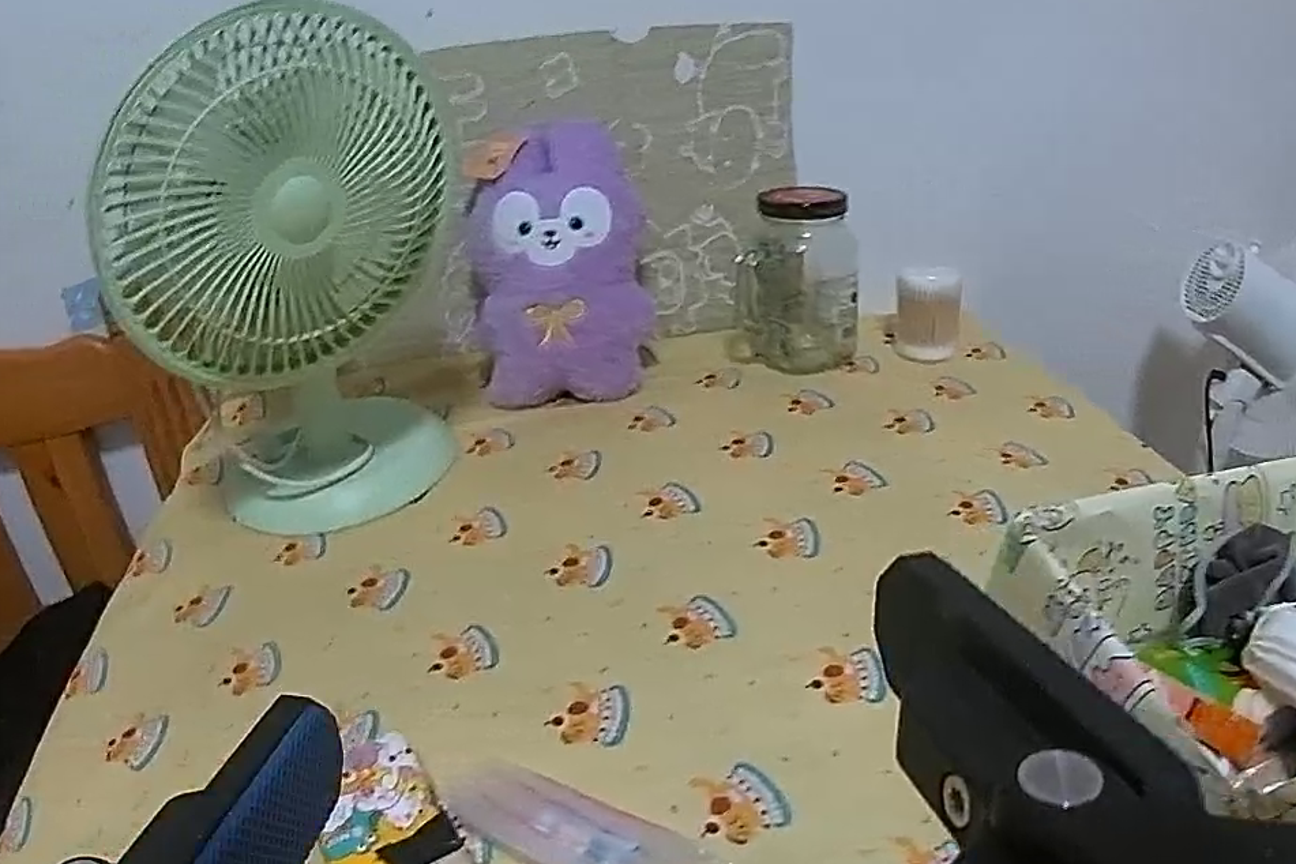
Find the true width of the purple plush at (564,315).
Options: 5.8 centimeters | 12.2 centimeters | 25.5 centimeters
12.2 centimeters

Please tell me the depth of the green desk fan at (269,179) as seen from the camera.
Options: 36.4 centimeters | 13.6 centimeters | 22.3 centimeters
36.4 centimeters

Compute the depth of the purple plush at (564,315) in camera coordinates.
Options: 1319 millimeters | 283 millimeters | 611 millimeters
611 millimeters

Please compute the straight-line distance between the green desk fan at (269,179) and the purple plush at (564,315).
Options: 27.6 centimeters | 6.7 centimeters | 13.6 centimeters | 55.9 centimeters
27.6 centimeters

